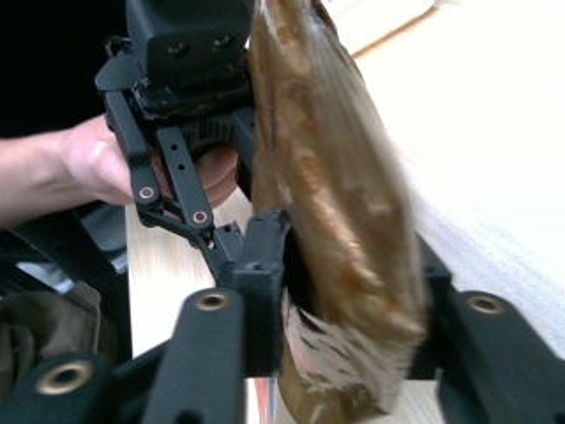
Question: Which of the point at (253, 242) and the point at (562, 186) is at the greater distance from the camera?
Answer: the point at (562, 186)

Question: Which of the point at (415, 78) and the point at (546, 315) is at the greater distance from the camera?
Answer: the point at (415, 78)

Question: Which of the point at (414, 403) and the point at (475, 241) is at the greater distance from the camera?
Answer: the point at (475, 241)

